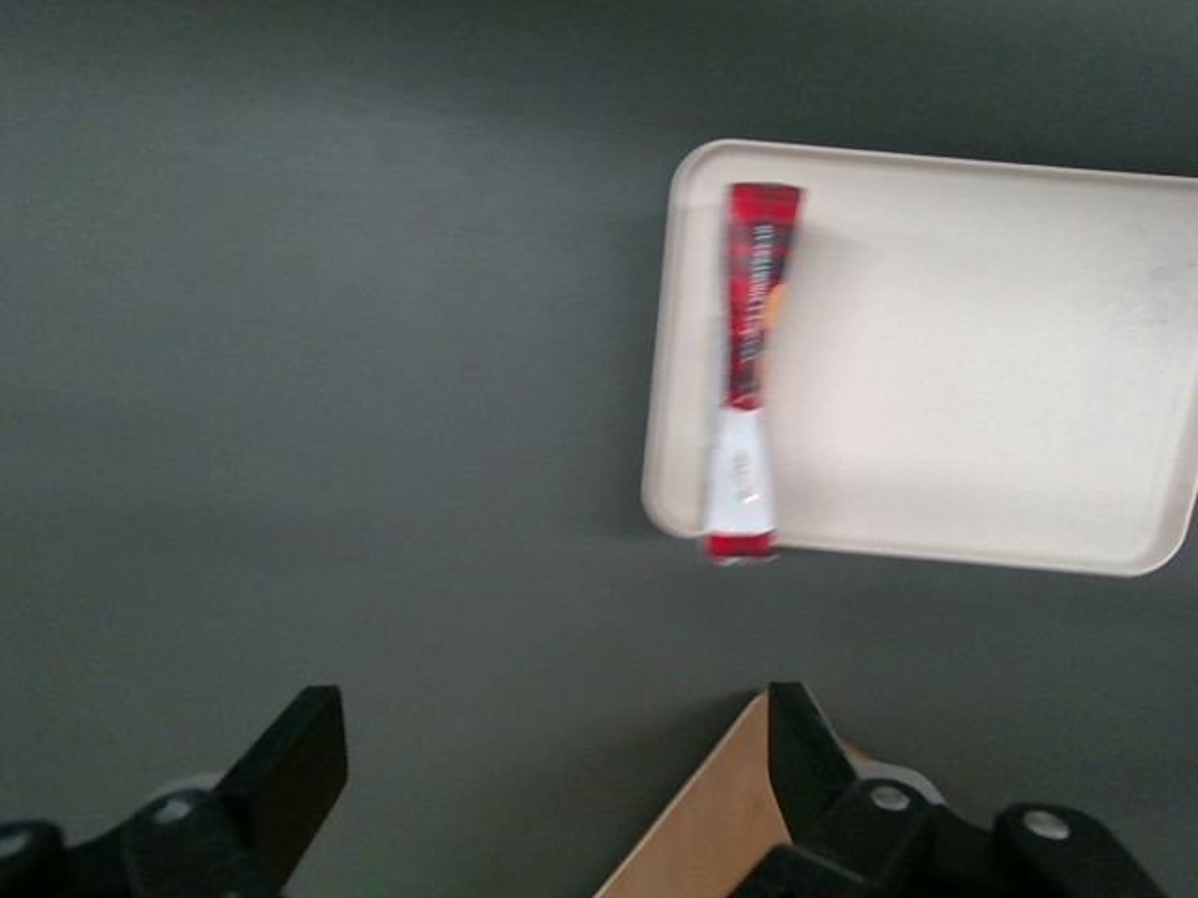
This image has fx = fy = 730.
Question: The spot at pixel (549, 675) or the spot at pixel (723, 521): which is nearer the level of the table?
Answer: The spot at pixel (549, 675) is lower.

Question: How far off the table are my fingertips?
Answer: I'd estimate 35.2cm.

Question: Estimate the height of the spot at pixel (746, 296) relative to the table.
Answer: It's 9.6cm up.

